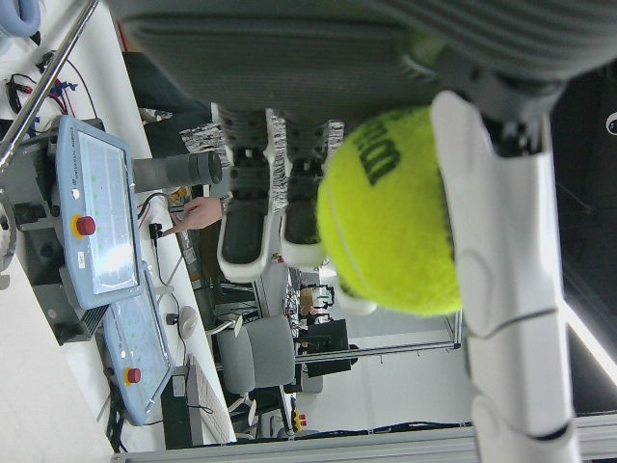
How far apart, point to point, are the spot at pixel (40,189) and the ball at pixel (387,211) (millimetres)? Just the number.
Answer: 700
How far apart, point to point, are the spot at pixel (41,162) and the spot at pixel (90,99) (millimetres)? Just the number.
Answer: 362
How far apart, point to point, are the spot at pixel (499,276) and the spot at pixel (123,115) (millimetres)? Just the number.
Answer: 1240
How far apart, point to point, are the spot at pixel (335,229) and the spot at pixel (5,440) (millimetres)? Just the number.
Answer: 586
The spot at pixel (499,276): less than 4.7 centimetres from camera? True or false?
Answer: False.
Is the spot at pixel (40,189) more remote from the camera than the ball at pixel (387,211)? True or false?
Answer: True.
